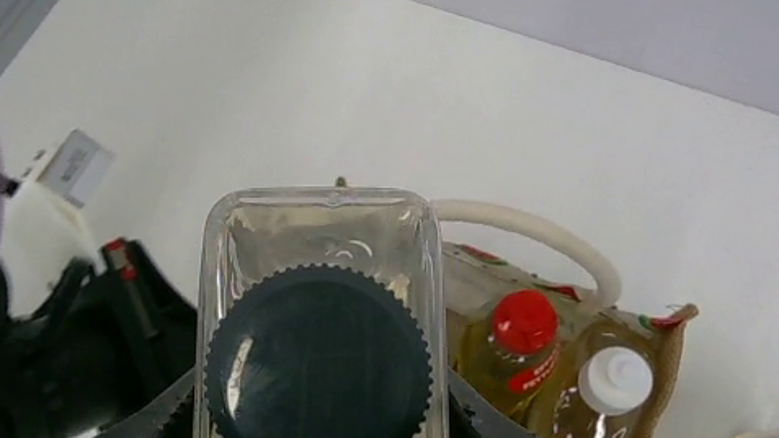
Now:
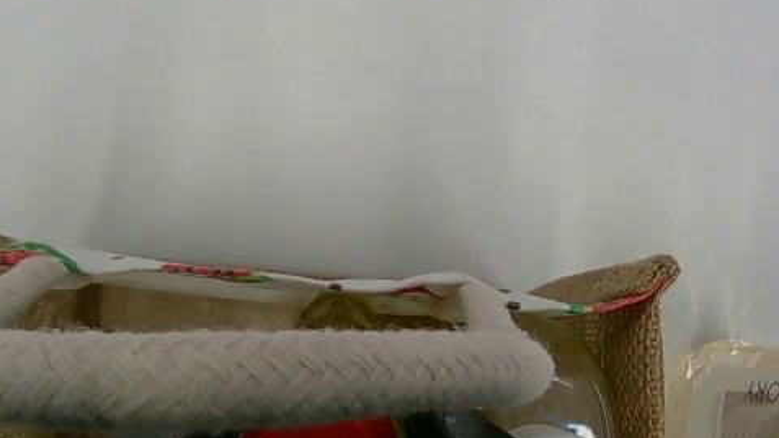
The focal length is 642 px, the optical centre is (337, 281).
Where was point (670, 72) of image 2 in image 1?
[761, 262]
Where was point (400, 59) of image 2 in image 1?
[583, 206]
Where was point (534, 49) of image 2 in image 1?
[671, 223]
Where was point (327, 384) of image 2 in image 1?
[560, 238]
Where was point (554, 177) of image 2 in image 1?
[663, 302]
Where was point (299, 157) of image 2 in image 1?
[504, 244]
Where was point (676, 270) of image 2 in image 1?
[696, 315]
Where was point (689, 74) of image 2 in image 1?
[775, 267]
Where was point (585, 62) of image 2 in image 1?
[703, 240]
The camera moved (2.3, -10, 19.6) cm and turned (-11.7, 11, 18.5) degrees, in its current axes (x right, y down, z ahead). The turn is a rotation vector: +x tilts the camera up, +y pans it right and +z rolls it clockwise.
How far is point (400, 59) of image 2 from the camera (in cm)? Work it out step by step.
Same point in image 1: (583, 206)
Lens distortion: small
Corrected for the turn = (583, 206) rotated by (11.7, -11, -18.5) degrees = (404, 20)
Disparity in y = 20 - 59 = -39 px
Pixels from centre = 20 - 281 = -261 px
Depth = (focal length * move down - pixels from centre * move ahead) / disparity = (642 * (-10) - (-261) * 19.6) / (-39) = (-6420 - (-5115.6)) / (-39) = -1304.4 / (-39) = 33.4 cm
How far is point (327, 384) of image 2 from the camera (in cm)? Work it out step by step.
Same point in image 1: (560, 238)
Lens distortion: small
Corrected for the turn = (560, 238) rotated by (11.7, -11, -18.5) degrees = (392, 59)
Disparity in y = 59 - 384 = -325 px
Pixels from centre = 59 - 281 = -222 px
Depth = (focal length * move down - pixels from centre * move ahead) / disparity = (642 * (-10) - (-222) * 19.6) / (-325) = (-6420 - (-4351.2)) / (-325) = -2068.8 / (-325) = 6.4 cm
